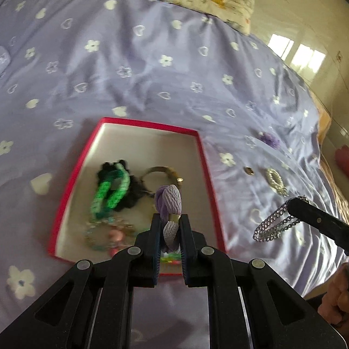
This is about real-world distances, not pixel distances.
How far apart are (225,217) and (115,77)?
1.488 feet

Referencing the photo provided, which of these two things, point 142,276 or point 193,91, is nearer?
point 142,276

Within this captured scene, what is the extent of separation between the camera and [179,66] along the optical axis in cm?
46.6

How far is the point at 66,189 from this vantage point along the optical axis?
0.612 feet

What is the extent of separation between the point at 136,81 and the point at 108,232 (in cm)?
42.8

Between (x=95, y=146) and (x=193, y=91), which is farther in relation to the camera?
(x=193, y=91)

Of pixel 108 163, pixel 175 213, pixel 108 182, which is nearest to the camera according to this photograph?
pixel 175 213

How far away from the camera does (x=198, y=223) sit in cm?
23.4

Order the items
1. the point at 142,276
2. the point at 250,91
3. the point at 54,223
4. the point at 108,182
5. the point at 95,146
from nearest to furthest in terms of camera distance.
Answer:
the point at 142,276 → the point at 54,223 → the point at 108,182 → the point at 95,146 → the point at 250,91

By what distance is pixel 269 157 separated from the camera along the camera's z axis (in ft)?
1.45

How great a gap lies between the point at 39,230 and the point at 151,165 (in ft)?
0.69

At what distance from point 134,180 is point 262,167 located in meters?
0.34

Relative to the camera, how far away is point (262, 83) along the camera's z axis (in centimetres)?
53.6

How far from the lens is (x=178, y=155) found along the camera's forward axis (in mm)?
325

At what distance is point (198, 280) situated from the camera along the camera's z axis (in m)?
0.07

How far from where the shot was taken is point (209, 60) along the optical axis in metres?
0.48

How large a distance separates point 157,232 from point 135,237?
117 millimetres

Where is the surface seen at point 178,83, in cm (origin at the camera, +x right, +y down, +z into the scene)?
(1.6, -29.3, 48.2)

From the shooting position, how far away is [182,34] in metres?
0.41

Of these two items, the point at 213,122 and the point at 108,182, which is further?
the point at 213,122

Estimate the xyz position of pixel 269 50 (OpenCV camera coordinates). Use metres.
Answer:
(0.466, -0.596, 0.534)

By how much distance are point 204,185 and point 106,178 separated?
156mm

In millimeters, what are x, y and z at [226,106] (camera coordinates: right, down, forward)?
(186, -241, 537)
